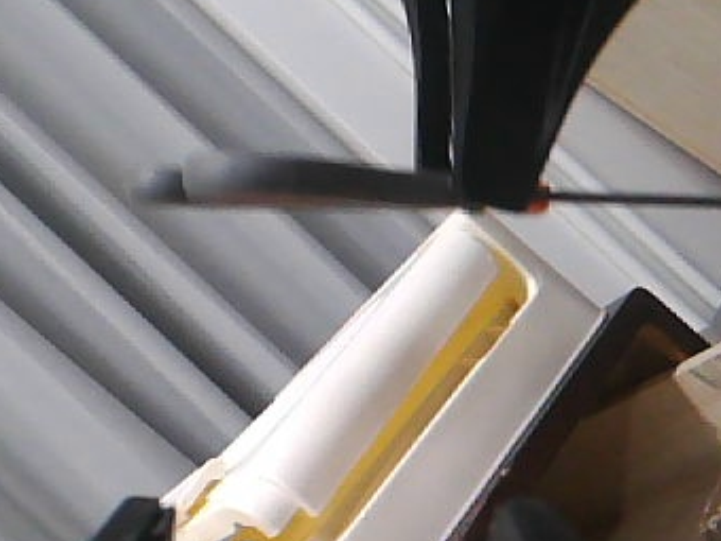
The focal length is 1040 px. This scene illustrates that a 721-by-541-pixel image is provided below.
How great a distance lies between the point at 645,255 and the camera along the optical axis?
3.825ft

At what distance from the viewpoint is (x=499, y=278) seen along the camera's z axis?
40.4 centimetres

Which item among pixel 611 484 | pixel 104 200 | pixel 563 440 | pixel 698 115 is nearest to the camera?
pixel 563 440

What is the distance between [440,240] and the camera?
16.29 inches

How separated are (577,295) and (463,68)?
159 millimetres

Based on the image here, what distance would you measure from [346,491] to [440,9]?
6.16 inches

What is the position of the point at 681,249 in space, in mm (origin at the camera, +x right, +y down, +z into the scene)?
(363, -24, 1199)

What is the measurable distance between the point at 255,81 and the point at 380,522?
861mm

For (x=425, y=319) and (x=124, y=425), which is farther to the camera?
(x=124, y=425)

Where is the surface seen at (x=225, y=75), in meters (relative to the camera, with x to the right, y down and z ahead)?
(-0.147, -0.212, 1.133)

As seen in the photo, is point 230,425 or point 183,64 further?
point 183,64

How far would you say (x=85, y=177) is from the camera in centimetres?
99.2

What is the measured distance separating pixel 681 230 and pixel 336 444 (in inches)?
37.31

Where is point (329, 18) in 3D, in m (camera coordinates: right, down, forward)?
(-0.036, -0.293, 1.215)

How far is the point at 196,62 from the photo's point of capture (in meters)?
1.13

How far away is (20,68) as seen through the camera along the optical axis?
1037mm

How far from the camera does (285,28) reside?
118.7 centimetres

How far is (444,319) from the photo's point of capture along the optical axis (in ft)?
1.26

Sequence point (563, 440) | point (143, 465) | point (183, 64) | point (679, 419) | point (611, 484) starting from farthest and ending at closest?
point (183, 64), point (143, 465), point (611, 484), point (679, 419), point (563, 440)

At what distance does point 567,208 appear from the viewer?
1.16 metres

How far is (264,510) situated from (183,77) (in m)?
0.84

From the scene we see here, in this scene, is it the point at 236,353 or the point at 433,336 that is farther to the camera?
the point at 236,353

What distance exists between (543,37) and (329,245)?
0.82 meters
